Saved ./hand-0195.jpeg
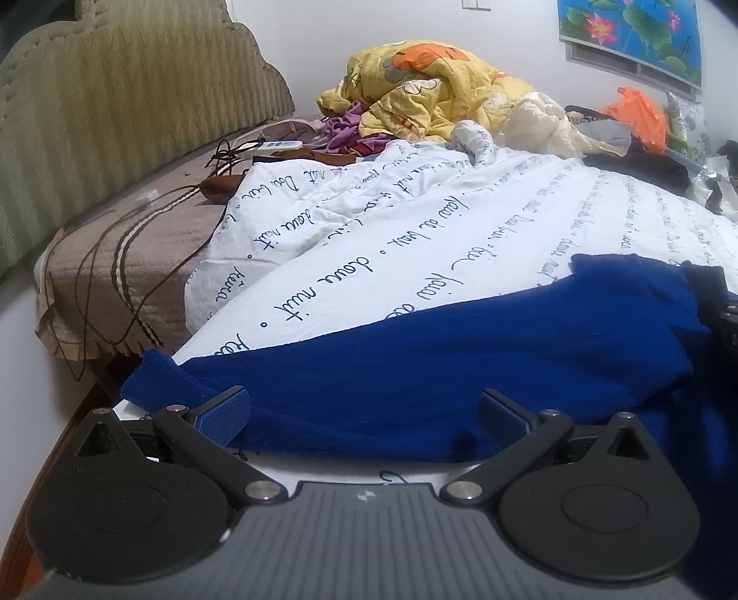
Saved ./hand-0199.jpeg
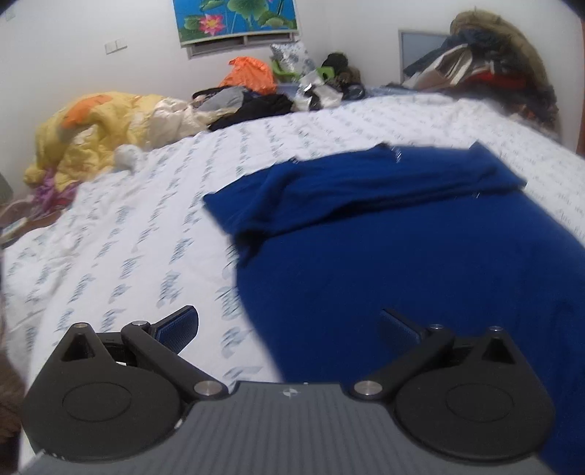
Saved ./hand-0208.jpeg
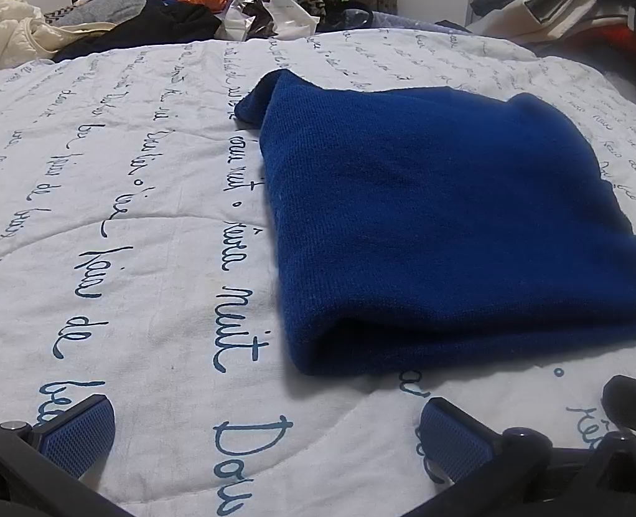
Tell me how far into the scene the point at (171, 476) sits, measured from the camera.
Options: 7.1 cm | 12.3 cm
12.3 cm
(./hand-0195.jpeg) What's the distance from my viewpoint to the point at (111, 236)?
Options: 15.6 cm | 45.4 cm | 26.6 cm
45.4 cm
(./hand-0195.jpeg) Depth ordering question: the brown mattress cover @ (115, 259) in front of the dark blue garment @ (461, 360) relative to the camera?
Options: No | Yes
No
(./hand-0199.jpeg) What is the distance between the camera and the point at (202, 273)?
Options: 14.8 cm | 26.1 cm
26.1 cm
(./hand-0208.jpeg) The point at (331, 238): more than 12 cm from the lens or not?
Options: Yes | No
Yes
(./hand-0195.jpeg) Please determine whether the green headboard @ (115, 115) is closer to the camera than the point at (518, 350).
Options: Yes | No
No
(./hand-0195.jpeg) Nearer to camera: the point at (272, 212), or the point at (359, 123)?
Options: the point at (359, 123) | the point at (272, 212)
the point at (272, 212)
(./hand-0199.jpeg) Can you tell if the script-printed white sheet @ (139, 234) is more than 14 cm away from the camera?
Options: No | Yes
Yes
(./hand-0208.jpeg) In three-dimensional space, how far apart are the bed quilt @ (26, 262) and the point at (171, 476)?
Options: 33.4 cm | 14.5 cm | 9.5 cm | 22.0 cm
14.5 cm
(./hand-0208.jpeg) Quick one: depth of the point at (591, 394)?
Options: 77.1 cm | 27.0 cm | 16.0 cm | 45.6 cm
16.0 cm
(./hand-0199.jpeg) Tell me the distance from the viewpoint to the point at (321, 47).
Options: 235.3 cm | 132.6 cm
235.3 cm
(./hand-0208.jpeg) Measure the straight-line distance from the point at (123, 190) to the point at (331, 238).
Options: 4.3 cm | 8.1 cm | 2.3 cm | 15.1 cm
15.1 cm
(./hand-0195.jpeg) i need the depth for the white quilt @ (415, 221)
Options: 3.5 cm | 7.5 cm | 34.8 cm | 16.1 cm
34.8 cm
